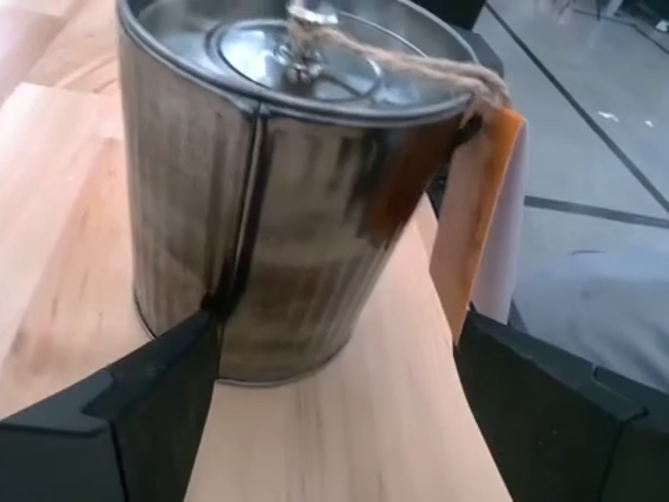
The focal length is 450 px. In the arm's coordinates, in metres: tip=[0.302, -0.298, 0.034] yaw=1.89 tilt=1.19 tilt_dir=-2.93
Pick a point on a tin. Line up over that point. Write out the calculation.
Tin: pixel (336, 335)
Where the gripper would land: (300, 408)
Offset right in the image ≈ 0.006 m
Offset up in the image ≈ 0.016 m
Image right, in the arm's axes = (cos(yaw), sin(yaw)) = (cos(1.89), sin(1.89)) = (-0.314, 0.949)
Image up, in the arm's axes = (-sin(yaw), cos(yaw)) = (-0.949, -0.314)
Move = offset right × image right + offset up × image up = 0.006 × (-0.314, 0.949) + 0.016 × (-0.949, -0.314) = (-0.017, 0.001) m
Goal = tip + move = (0.302, -0.298) + (-0.017, 0.001) = (0.285, -0.297) m
Distance to move = √((-0.017)² + 0.001²) = 0.017 m
Lined up already (within 0.02 m)? 0.017 < 0.02, so yes
